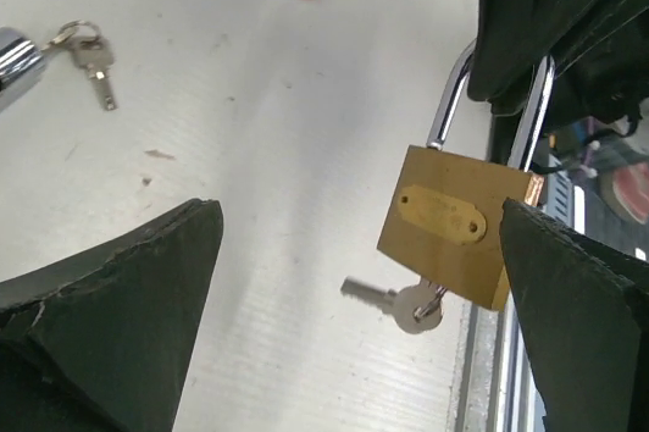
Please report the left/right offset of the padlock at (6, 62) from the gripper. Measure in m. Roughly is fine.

0.15 meters to the left.

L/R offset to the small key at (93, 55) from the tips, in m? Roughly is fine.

0.14 meters to the left.

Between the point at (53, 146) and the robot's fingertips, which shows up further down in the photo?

The robot's fingertips.

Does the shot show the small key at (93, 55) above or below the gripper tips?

Above.

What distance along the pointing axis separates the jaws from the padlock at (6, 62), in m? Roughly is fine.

Approximately 0.08 meters.

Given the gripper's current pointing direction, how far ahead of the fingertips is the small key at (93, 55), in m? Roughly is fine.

Approximately 0.11 meters.

